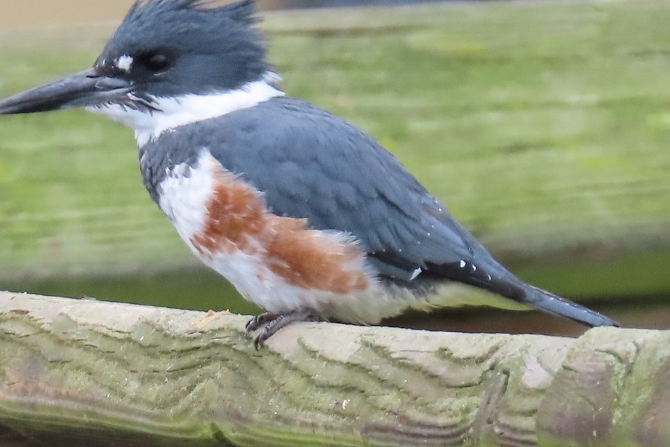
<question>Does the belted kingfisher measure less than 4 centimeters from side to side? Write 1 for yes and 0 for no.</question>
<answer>0</answer>
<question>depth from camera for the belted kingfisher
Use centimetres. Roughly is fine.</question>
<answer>71</answer>
